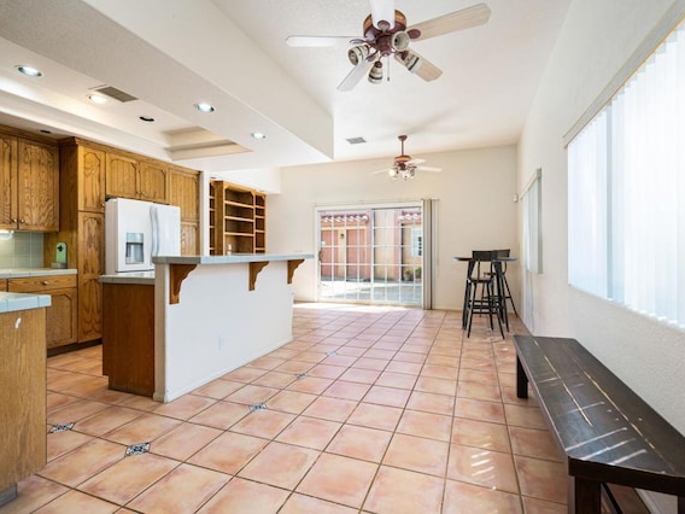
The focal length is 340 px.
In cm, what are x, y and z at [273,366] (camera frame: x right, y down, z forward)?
(-67, 107, 333)

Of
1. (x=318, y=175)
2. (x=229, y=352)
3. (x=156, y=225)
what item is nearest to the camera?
(x=229, y=352)

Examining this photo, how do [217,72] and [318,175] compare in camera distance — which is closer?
[217,72]

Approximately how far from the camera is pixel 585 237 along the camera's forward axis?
2.16 m

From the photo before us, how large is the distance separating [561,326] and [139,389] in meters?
3.43

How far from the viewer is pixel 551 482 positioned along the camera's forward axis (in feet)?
5.16

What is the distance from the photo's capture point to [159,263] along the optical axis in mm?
2546

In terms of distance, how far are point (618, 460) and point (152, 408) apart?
268 cm

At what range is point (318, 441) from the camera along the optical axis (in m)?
1.99

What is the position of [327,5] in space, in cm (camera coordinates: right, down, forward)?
(-10, -182, 245)

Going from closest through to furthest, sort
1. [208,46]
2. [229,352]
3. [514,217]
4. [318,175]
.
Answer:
[208,46] → [229,352] → [514,217] → [318,175]

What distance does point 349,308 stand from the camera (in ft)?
22.0

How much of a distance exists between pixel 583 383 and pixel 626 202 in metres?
0.92

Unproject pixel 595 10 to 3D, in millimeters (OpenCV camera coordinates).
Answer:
(1517, -1479, 1961)

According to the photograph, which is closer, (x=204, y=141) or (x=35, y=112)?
(x=35, y=112)

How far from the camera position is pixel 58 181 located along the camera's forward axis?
13.3 feet

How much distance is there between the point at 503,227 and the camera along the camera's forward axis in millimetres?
5979

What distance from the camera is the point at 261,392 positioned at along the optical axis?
8.89ft

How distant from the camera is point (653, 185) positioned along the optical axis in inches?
53.8

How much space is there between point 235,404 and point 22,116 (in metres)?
3.48

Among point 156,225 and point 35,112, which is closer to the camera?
point 35,112

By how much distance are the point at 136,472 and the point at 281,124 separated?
2.98 meters

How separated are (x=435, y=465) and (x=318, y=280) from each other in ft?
19.3
